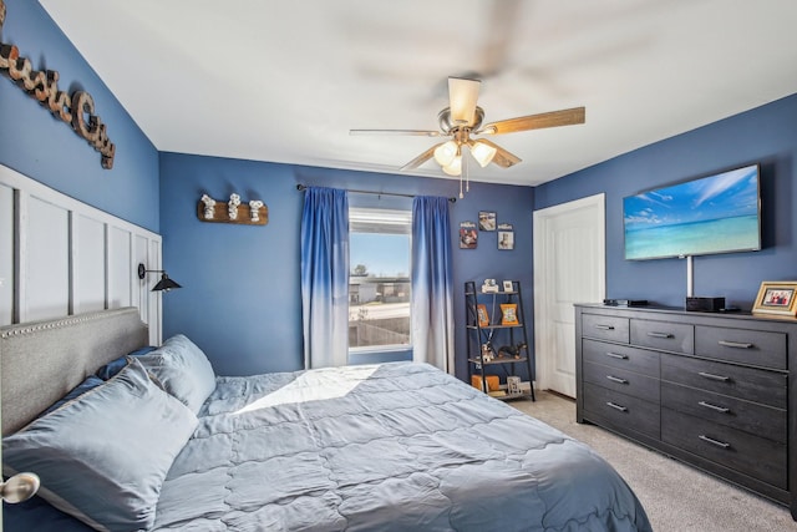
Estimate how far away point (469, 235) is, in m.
4.324
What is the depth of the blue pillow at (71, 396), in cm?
155.2
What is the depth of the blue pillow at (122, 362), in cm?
187.1
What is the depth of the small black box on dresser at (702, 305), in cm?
260.9
